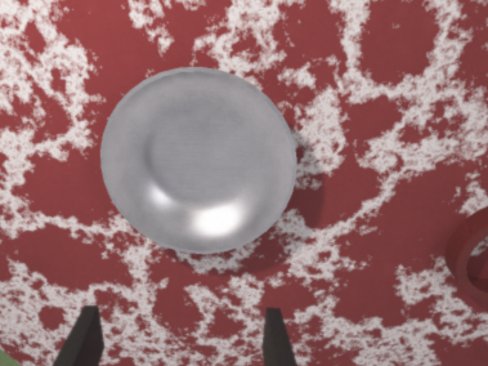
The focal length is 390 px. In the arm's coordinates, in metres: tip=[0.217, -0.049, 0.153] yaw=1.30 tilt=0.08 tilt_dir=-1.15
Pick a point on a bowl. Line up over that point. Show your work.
Bowl: at (198, 160)
Spot straight below the gripper: (215, 149)
Gap right in the picture: about -0.014 m
Gap up in the picture: about -0.010 m
Picture right, in the arm's axes = (cos(yaw), sin(yaw)) = (cos(1.30), sin(1.30)) = (0.267, 0.964)
Picture up, in the arm's axes = (-sin(yaw), cos(yaw)) = (-0.964, 0.267)
Move = gap right * picture right + gap up * picture up = -0.014 * (0.267, 0.964) + (-0.010) * (-0.964, 0.267) = (0.006, -0.016) m
New position = tip + move = (0.217, -0.049) + (0.006, -0.016) = (0.223, -0.065) m
Distance to move = sqrt(0.006^2 + (-0.016)^2) = 0.017 m
Lined up before the move (within 0.02 m)? 0.017 < 0.02, so yes
